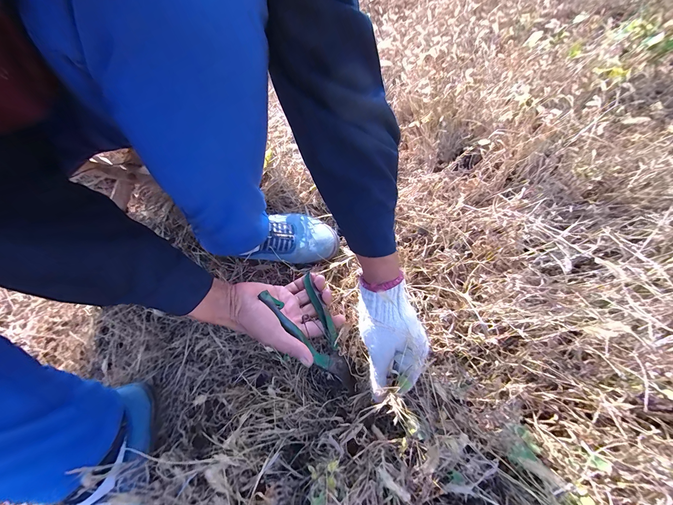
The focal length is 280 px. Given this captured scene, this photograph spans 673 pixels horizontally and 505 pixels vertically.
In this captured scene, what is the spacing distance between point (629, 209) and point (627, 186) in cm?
3.7

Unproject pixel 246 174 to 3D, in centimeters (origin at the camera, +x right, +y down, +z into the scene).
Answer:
(-9.5, -8.1, 29.9)

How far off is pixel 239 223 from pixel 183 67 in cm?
19.0

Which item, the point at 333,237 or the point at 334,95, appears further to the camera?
the point at 333,237

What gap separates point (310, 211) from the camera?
0.556 metres

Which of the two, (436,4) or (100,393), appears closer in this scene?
(100,393)

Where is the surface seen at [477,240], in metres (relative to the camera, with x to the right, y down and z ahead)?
(0.240, -0.021, 0.484)

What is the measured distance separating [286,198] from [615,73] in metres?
0.737

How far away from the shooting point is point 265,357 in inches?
16.27

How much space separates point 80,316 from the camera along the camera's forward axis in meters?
0.482

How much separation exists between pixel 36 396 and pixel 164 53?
1.038ft

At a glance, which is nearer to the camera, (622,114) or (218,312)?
(218,312)

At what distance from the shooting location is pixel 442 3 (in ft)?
3.374

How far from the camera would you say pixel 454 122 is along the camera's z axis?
607 mm

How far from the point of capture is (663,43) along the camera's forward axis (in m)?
0.565

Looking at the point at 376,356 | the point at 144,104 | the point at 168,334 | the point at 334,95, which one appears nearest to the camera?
the point at 144,104

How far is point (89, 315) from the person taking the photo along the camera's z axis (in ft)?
1.560

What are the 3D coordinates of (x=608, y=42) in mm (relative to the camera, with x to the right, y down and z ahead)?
(562, -432, 588)

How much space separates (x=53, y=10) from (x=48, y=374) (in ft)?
1.051

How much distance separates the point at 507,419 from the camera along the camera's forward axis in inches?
13.91

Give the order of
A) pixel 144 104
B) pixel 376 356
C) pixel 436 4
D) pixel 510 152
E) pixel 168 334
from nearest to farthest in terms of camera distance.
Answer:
pixel 144 104
pixel 376 356
pixel 168 334
pixel 510 152
pixel 436 4

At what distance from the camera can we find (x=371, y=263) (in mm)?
323

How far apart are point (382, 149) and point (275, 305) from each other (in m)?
0.225
